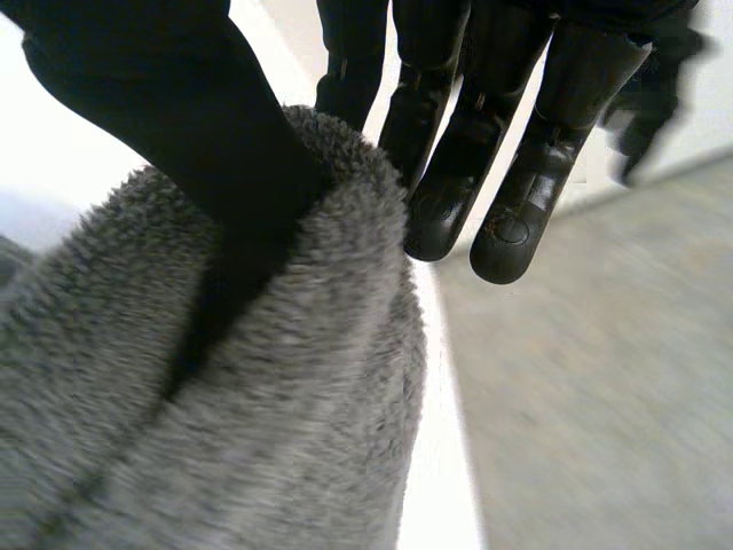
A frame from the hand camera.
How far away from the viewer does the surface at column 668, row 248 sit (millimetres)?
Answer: 711 millimetres.
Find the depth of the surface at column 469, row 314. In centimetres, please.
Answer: 81.8 centimetres.
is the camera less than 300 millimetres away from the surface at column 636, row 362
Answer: Nope.
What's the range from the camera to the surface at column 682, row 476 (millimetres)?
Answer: 542 millimetres.
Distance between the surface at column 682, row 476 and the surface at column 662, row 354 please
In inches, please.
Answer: 6.3 inches.
